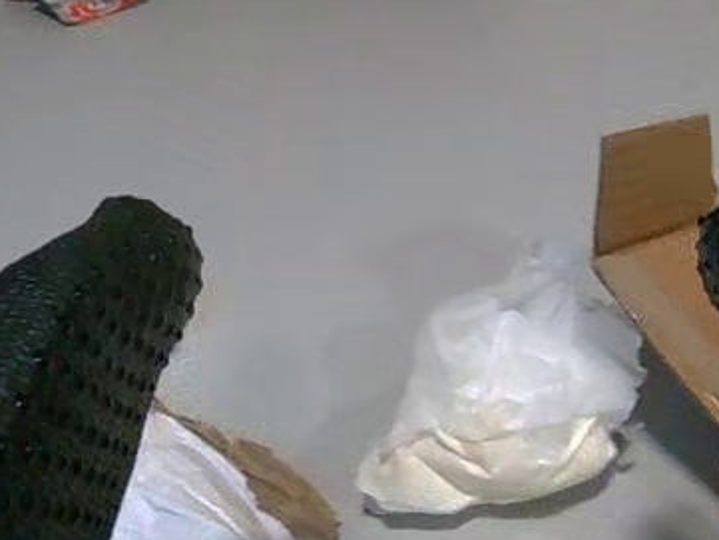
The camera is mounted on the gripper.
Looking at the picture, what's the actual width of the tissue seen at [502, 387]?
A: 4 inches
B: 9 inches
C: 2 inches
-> C
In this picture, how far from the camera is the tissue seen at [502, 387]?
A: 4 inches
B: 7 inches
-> B
